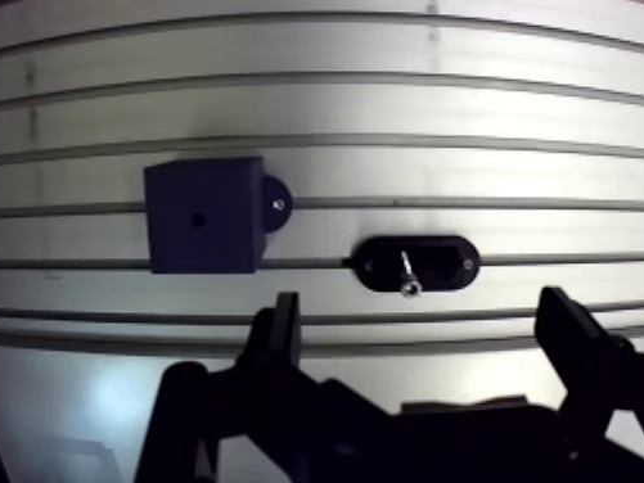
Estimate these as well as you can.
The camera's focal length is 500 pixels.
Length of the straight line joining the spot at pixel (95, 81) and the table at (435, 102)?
28.0 cm
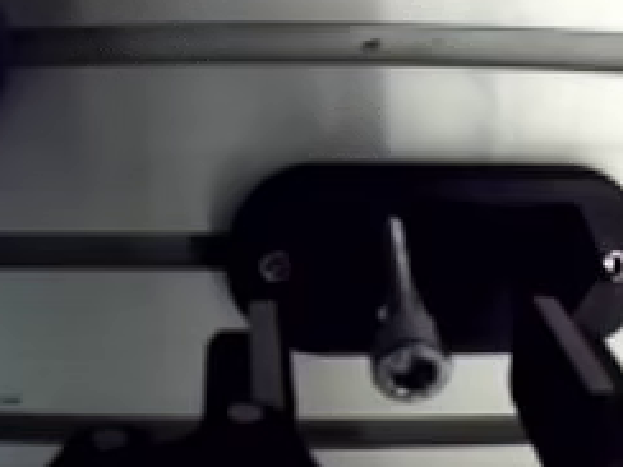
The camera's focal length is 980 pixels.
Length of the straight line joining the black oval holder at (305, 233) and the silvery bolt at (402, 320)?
4.2 cm
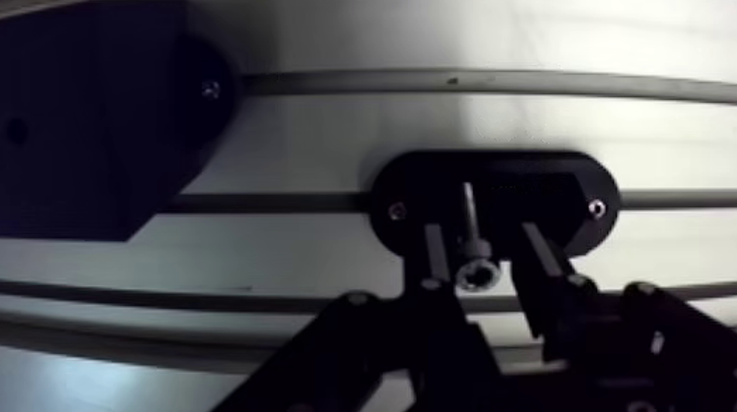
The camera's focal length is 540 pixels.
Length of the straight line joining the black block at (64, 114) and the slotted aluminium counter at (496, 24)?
15.6 cm
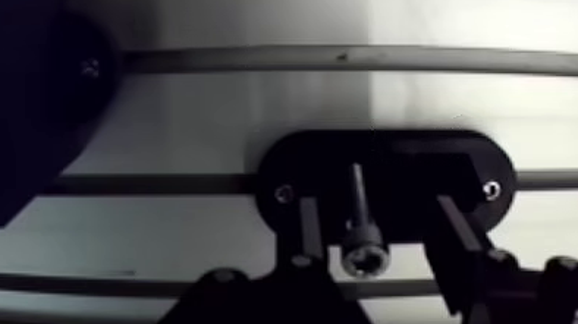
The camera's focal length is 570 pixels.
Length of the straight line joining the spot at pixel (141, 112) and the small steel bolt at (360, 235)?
9.9 cm
